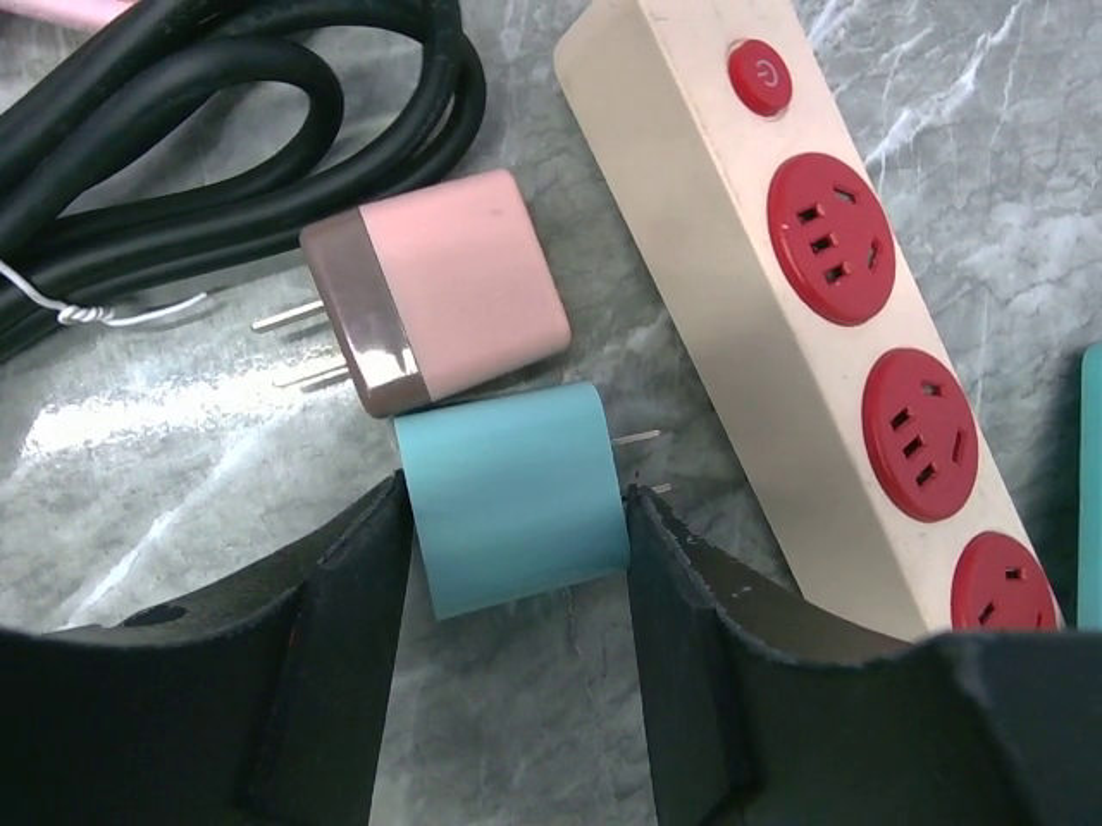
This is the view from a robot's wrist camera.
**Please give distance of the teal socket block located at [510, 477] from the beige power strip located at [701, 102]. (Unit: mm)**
81 millimeters

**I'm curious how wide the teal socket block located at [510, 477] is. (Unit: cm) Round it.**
4 centimeters

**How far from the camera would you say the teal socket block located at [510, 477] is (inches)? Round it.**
5 inches

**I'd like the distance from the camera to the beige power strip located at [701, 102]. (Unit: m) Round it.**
0.13 meters

